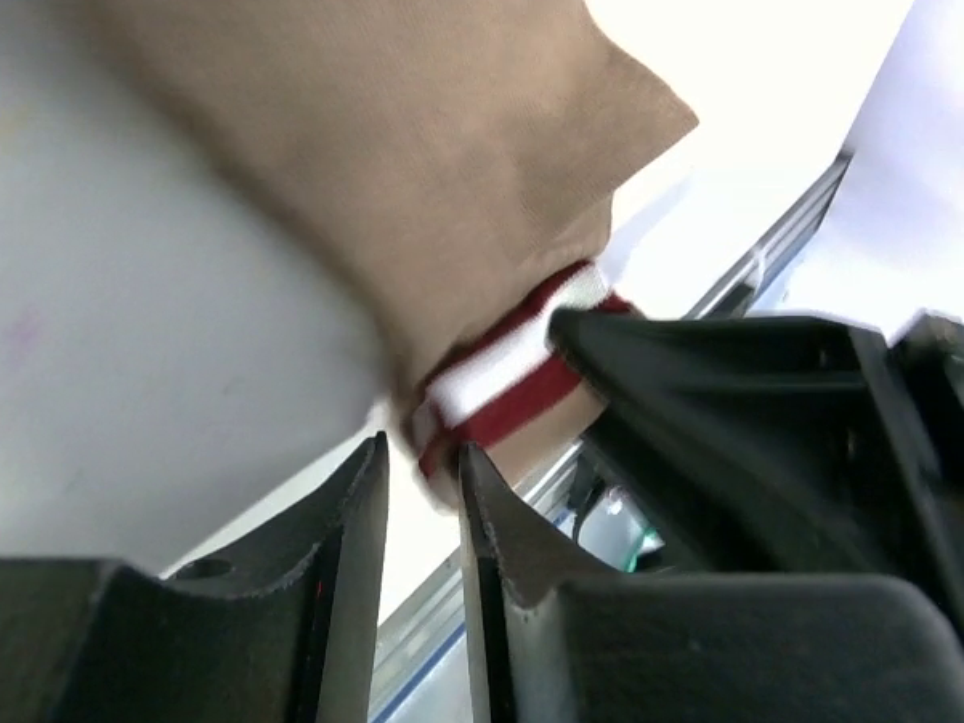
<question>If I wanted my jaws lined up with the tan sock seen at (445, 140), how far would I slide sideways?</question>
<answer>0.005m right</answer>
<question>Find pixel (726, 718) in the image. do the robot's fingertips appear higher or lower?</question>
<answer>higher</answer>
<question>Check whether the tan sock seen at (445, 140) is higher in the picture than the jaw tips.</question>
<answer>yes</answer>
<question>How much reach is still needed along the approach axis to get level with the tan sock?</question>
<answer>0.034m</answer>
